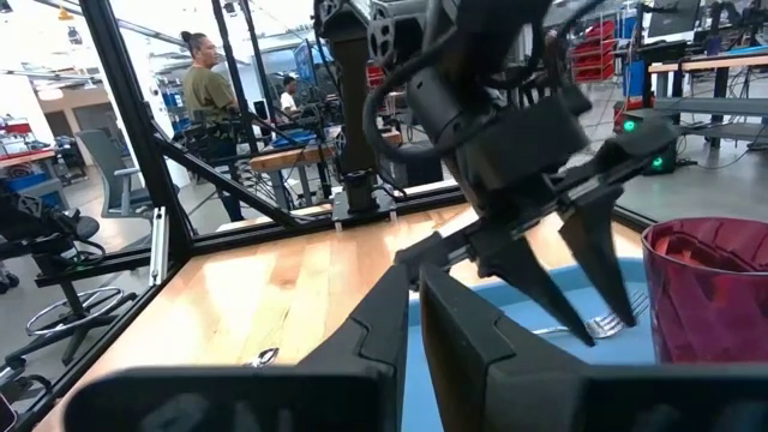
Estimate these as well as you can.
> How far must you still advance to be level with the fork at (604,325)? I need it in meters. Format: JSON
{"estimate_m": 0.210}
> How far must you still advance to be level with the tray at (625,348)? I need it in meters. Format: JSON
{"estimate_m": 0.178}
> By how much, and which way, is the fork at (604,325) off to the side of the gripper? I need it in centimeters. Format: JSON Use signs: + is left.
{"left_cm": -19.7}
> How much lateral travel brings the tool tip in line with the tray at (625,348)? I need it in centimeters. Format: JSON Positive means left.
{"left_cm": -19.9}
